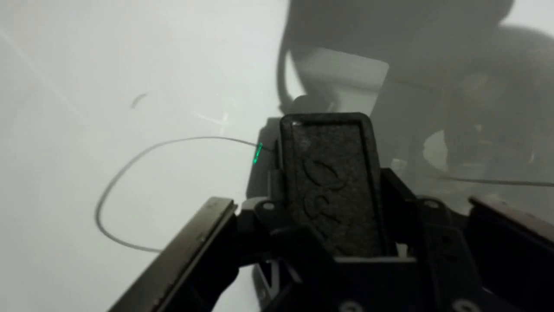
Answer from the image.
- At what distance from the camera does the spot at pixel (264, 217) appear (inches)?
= 4.5
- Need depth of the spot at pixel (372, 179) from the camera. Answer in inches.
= 6.2
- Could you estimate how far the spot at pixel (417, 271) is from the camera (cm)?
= 9.2
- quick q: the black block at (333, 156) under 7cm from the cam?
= No
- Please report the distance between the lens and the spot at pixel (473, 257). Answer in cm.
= 11.7
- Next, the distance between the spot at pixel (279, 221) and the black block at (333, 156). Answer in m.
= 0.066
